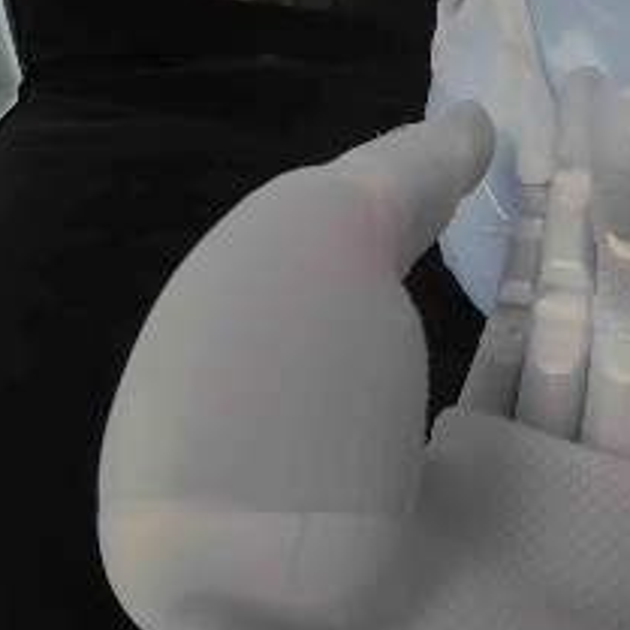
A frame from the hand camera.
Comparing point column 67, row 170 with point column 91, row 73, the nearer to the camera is point column 67, row 170.
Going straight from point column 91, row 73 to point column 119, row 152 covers 455 mm.
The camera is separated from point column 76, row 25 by 1078 mm.
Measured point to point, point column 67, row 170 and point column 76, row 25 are 448 mm apart.
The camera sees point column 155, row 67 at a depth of 1165 mm.
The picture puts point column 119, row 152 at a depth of 954 mm.
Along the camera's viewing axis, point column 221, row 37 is 1073 mm out.
